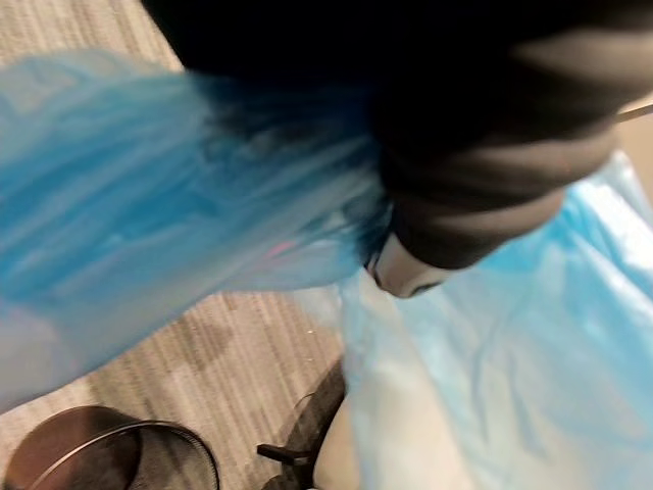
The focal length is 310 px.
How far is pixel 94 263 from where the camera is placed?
0.442 ft

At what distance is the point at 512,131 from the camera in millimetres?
67

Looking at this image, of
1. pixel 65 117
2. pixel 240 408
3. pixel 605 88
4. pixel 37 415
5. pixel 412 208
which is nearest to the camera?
pixel 605 88

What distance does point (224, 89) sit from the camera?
10.3 centimetres

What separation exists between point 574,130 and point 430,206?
0.116 feet

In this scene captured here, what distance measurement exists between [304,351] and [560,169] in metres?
0.89

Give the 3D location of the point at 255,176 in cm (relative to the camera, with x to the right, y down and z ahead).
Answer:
(-3.1, -3.0, 11.8)

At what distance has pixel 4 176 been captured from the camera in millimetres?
130

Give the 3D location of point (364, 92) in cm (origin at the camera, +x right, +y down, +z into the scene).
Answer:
(0.9, -4.7, 8.9)

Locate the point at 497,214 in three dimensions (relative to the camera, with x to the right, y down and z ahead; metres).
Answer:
(0.045, -0.011, 0.085)

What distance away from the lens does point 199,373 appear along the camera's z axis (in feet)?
2.22

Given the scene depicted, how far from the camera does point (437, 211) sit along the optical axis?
0.288 feet

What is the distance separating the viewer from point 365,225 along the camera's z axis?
0.422 ft

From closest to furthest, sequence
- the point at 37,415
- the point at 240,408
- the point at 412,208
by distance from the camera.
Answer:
the point at 412,208 → the point at 37,415 → the point at 240,408

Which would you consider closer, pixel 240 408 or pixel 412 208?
pixel 412 208

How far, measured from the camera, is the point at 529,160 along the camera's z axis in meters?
0.07

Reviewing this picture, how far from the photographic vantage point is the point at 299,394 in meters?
0.86

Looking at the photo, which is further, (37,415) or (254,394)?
(254,394)

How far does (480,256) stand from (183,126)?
0.12m

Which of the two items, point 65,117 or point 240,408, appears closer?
point 65,117

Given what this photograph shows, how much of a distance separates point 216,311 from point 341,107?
704 mm

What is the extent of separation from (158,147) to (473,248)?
0.13 m

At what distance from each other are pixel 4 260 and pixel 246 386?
701 millimetres
